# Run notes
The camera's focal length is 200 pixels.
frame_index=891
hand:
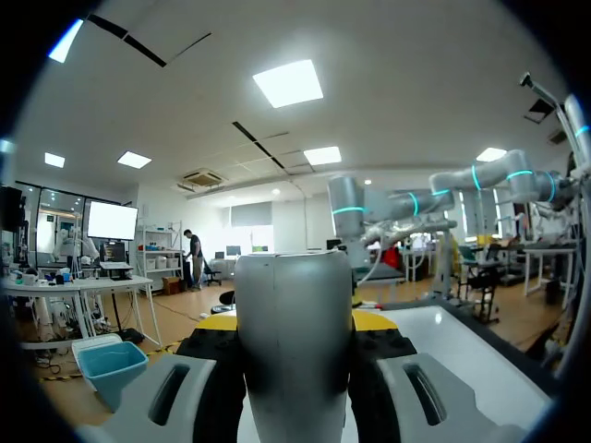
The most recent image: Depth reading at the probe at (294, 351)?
0.2 ft

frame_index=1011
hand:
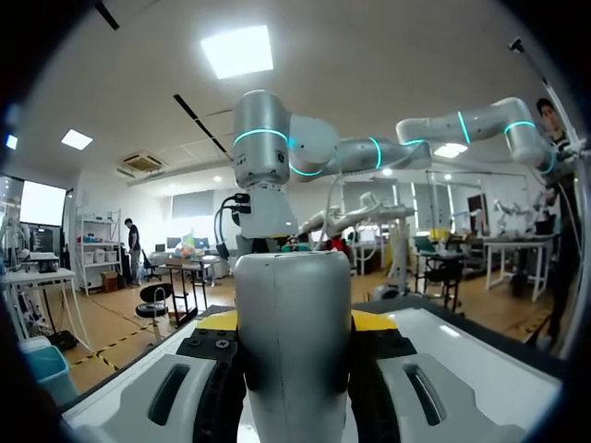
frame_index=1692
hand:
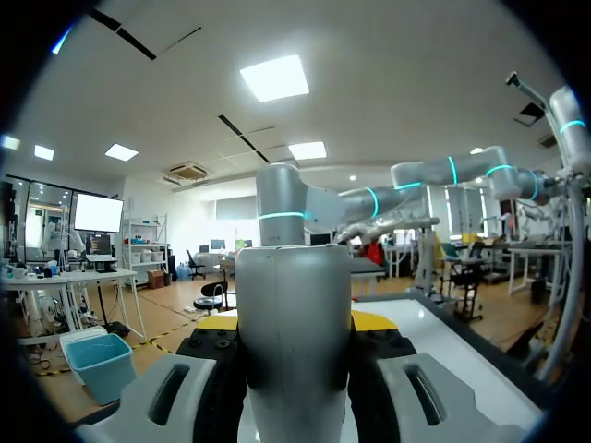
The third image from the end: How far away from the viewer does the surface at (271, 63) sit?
4.3 ft

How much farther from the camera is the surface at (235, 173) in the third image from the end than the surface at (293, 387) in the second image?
12.8 ft

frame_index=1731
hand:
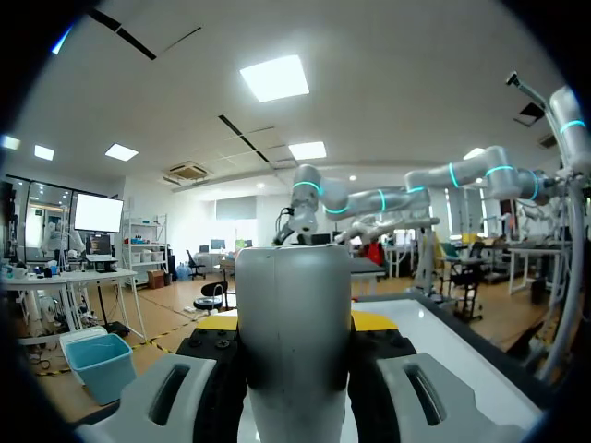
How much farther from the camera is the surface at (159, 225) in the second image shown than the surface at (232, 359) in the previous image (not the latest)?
14.4 ft

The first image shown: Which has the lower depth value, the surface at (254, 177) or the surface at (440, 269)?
the surface at (440, 269)

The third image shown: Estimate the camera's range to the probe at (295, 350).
0.2 ft

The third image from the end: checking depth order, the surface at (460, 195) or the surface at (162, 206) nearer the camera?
the surface at (460, 195)

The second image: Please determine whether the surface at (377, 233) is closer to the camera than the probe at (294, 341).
no

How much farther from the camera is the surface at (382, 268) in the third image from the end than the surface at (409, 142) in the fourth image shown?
4.9 ft

